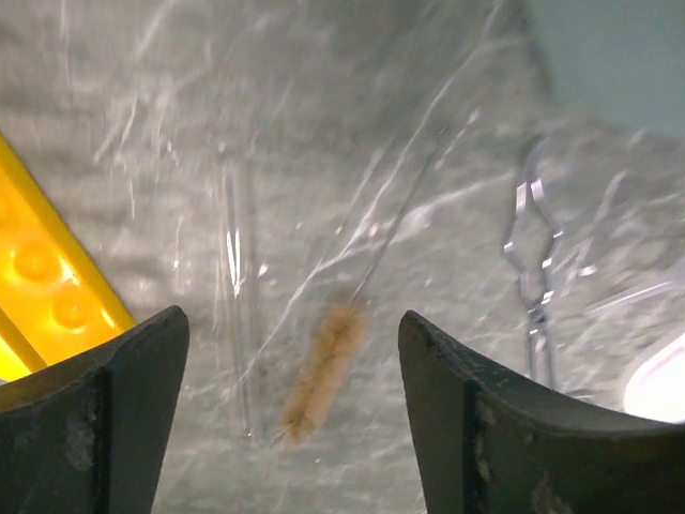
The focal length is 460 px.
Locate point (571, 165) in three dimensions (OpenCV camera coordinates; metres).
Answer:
(0.133, -0.053, 0.277)

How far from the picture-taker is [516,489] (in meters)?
0.07

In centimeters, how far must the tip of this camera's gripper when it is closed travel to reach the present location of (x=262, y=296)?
12.6

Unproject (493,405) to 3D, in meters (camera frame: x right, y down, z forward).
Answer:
(0.024, 0.024, 0.076)

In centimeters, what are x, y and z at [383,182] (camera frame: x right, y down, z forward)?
(2.3, -4.1, 26.1)

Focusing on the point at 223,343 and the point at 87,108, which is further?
the point at 223,343

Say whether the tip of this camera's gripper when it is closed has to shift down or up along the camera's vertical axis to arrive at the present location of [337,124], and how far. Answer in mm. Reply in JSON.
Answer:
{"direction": "up", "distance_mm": 88}

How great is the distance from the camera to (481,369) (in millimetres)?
96

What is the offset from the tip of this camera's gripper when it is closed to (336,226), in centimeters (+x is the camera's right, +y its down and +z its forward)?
(1.3, -3.6, 11.6)

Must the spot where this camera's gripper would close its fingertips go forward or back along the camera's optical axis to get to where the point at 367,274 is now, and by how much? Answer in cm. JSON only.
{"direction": "forward", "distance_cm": 12.9}

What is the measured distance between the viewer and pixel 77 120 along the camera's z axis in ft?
0.73

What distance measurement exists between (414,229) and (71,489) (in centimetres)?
22.4

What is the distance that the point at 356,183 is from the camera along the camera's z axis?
0.26 meters

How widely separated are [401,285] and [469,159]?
0.08 metres

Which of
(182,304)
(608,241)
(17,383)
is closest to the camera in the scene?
(17,383)

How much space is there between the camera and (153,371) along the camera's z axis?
0.368ft

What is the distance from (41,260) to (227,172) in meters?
0.11

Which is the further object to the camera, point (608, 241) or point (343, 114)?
point (608, 241)

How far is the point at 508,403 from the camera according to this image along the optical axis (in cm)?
7.7

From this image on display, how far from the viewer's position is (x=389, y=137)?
25.3cm

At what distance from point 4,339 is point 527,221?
270 mm

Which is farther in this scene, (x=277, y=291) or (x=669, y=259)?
(x=669, y=259)

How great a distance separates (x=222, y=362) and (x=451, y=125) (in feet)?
0.63

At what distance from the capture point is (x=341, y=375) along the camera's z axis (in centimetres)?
29.8

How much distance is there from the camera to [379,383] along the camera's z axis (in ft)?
1.00

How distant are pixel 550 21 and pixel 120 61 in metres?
0.22

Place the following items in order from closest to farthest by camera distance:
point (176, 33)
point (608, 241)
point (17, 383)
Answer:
point (17, 383) < point (176, 33) < point (608, 241)
